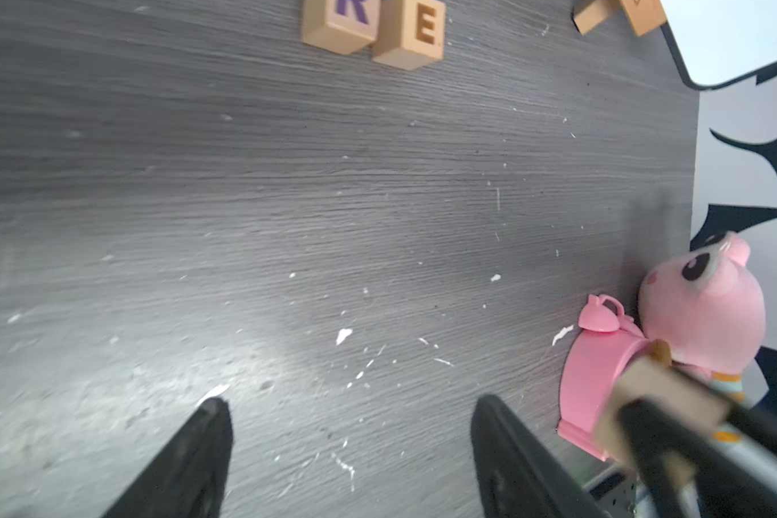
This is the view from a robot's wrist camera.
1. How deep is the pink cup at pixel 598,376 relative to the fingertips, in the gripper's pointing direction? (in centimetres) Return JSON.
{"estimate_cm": 16.9}
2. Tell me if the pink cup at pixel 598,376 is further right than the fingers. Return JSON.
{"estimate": true}
